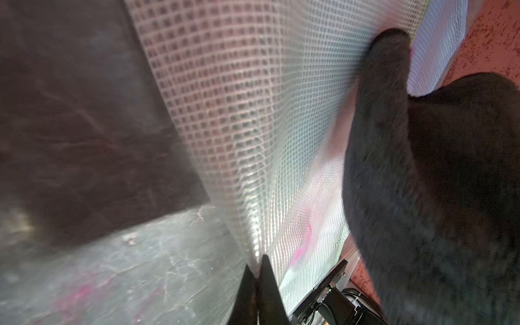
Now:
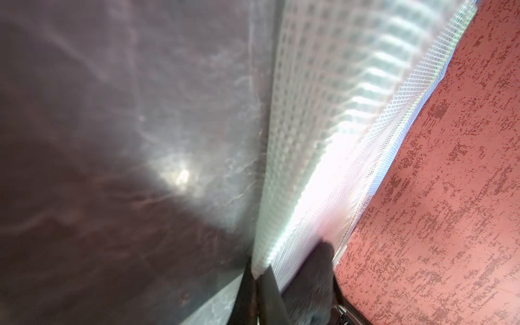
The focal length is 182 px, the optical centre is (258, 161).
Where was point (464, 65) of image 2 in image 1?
[492, 31]
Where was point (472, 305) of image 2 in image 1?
out of view
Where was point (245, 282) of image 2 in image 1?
on the gripper
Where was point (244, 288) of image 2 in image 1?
on the gripper
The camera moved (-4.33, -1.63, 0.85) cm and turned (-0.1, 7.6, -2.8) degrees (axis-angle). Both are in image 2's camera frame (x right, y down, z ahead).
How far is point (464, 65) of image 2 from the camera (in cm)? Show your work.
In image 1: (492, 31)
Lens distortion: small, but non-square pixels can throw off triangulation
Depth ~ 42.0 cm
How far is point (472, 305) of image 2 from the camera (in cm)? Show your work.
In image 1: out of view, so can't triangulate
Depth ~ 46.4 cm
